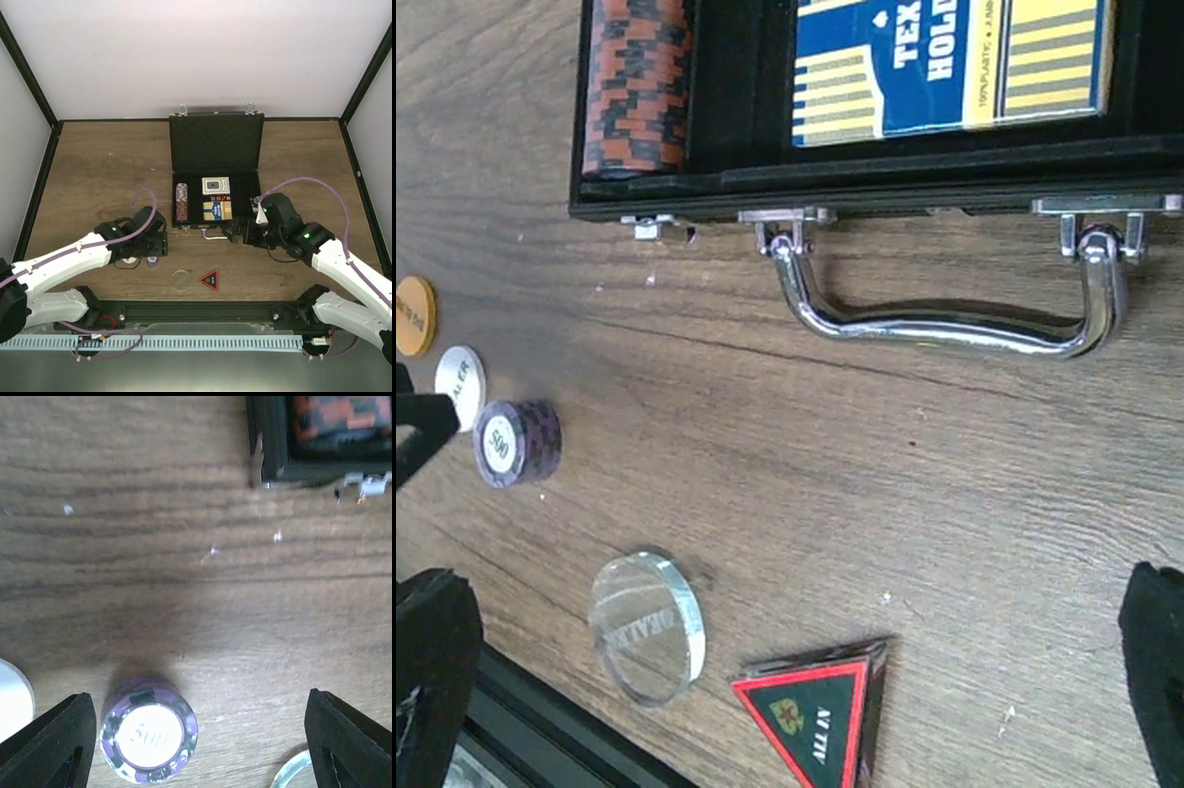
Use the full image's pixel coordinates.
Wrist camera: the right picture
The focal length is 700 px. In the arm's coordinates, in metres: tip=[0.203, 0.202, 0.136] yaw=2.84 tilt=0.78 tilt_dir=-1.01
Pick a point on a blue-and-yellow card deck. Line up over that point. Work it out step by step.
Blue-and-yellow card deck: pixel (952, 18)
Going straight down, the gripper lands at: (1065, 497)
Gap right in the image ≈ -0.018 m
Gap up in the image ≈ 0.128 m
Image right, in the arm's axes = (cos(yaw), sin(yaw)) = (cos(2.84), sin(2.84)) = (-0.955, 0.297)
Image up, in the arm's axes = (-sin(yaw), cos(yaw)) = (-0.297, -0.955)
Move = gap right * image right + gap up * image up = -0.018 * (-0.955, 0.297) + 0.128 * (-0.297, -0.955) = (-0.021, -0.128) m
Goal = tip + move = (0.203, 0.202) + (-0.021, -0.128) = (0.182, 0.074) m
Length of the move = sqrt((-0.021)^2 + (-0.128)^2) = 0.130 m
Lined up to begin with (within 0.02 m)? 0.130 >= 0.02, so no
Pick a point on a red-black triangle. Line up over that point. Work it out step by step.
Red-black triangle: pixel (807, 715)
Going straight down, the gripper lands at: (1065, 497)
Gap right in the image ≈ -0.083 m
Gap up in the image ≈ -0.079 m
Image right, in the arm's axes = (cos(yaw), sin(yaw)) = (cos(2.84), sin(2.84)) = (-0.955, 0.297)
Image up, in the arm's axes = (-sin(yaw), cos(yaw)) = (-0.297, -0.955)
Move = gap right * image right + gap up * image up = -0.083 * (-0.955, 0.297) + (-0.079) * (-0.297, -0.955) = (0.103, 0.051) m
Goal = tip + move = (0.203, 0.202) + (0.103, 0.051) = (0.306, 0.253) m
Length of the move = sqrt(0.103^2 + 0.051^2) = 0.115 m
Lined up to begin with (within 0.02 m)? 0.115 >= 0.02, so no
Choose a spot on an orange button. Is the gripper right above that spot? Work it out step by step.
Orange button: pixel (409, 313)
Going straight down, the gripper lands at: (1065, 497)
Gap right in the image ≈ -0.372 m
Gap up in the image ≈ 0.074 m
Image right, in the arm's axes = (cos(yaw), sin(yaw)) = (cos(2.84), sin(2.84)) = (-0.955, 0.297)
Image up, in the arm's axes = (-sin(yaw), cos(yaw)) = (-0.297, -0.955)
Move = gap right * image right + gap up * image up = -0.372 * (-0.955, 0.297) + 0.074 * (-0.297, -0.955) = (0.333, -0.181) m
Goal = tip + move = (0.203, 0.202) + (0.333, -0.181) = (0.536, 0.021) m
Length of the move = sqrt(0.333^2 + (-0.181)^2) = 0.379 m
Lined up (within 0.02 m)? 0.379 >= 0.02, so no
